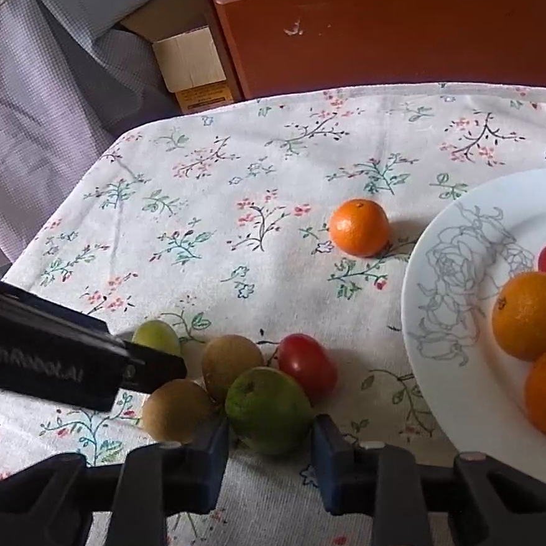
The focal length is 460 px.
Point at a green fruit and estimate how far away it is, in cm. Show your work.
Pixel: (268, 410)
Edge pixels: (237, 379), (301, 443)
Span in pixels = sqrt((301 - 237)^2 + (443 - 379)^2) = 91 px
Real span: about 2.9 cm
Depth = focal length * real span / span in pixels = 460 * 2.9 / 91 = 14.7 cm
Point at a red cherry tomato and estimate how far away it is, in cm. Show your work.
Pixel: (303, 357)
Edge pixels: (282, 339), (332, 390)
Span in pixels = sqrt((332 - 282)^2 + (390 - 339)^2) = 71 px
Real span: about 2.9 cm
Depth = focal length * real span / span in pixels = 460 * 2.9 / 71 = 18.8 cm
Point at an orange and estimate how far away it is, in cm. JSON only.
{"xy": [534, 314], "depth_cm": 14.2}
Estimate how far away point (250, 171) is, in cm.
31.3
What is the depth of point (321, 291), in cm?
22.0
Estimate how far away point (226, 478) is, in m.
0.168
